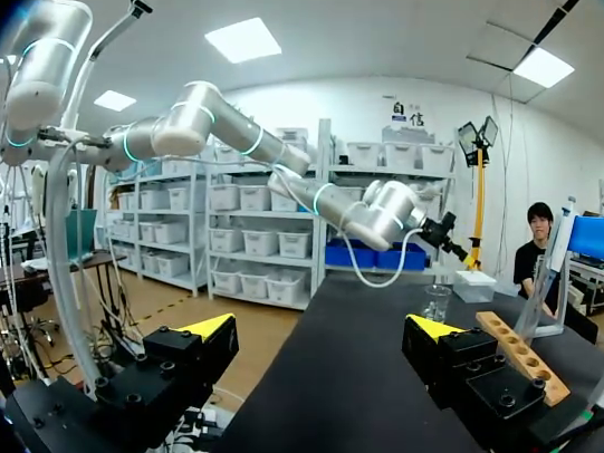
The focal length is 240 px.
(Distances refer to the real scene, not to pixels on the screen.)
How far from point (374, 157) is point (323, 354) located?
73.39 inches

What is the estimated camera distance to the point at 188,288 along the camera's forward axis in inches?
100.27

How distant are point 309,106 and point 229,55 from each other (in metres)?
1.117

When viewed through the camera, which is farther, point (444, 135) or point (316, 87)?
point (316, 87)

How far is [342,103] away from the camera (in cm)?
238.2

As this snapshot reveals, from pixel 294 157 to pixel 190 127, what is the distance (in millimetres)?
348

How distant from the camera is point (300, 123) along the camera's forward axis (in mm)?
2518

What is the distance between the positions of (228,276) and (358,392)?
2.147m

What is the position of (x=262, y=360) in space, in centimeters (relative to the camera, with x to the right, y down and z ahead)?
(-27.9, 89.4, 138.1)

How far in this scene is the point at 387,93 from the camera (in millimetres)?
2230

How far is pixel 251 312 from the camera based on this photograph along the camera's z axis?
6.885ft

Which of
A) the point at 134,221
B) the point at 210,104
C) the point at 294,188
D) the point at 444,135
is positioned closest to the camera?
the point at 210,104

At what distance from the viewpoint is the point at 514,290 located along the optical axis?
5.856 feet

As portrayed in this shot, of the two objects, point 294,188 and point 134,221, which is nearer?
point 294,188

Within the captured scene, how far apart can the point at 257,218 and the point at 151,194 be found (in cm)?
146.2

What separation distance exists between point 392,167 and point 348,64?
54.31 inches

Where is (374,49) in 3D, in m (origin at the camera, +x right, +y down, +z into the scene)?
(0.674, -1.784, 1.785)

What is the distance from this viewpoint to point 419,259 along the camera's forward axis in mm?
1718

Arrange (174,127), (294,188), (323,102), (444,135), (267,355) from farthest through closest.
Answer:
(323,102) → (444,135) → (267,355) → (294,188) → (174,127)

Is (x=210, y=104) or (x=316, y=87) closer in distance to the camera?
(x=210, y=104)

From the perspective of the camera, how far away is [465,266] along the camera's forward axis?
6.735ft

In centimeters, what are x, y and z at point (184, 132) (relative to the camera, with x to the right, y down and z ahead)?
(-26.3, -20.9, 44.7)

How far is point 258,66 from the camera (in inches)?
89.39
